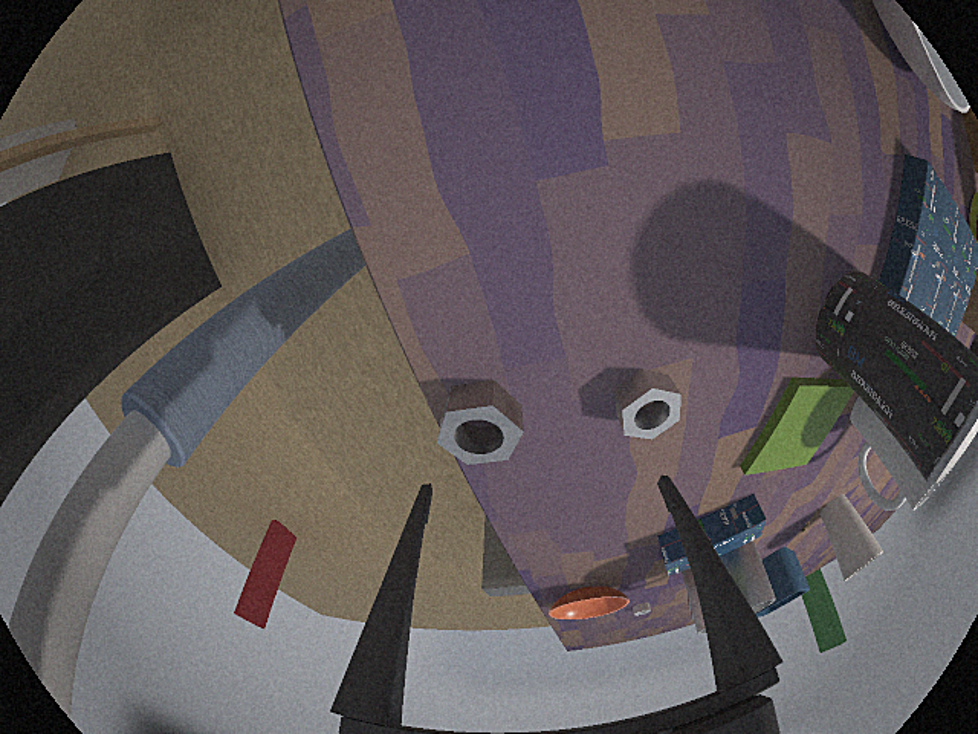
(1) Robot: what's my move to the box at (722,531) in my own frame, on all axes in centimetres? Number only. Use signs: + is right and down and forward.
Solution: [18.4, 13.8, 3.9]
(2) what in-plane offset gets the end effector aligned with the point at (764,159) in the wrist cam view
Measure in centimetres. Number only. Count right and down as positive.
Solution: [10.0, -13.7]
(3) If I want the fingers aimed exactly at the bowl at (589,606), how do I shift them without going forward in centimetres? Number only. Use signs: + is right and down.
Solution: [10.7, 35.3]
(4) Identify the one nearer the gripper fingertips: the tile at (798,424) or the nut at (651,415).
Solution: nut
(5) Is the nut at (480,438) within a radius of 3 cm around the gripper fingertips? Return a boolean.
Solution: False
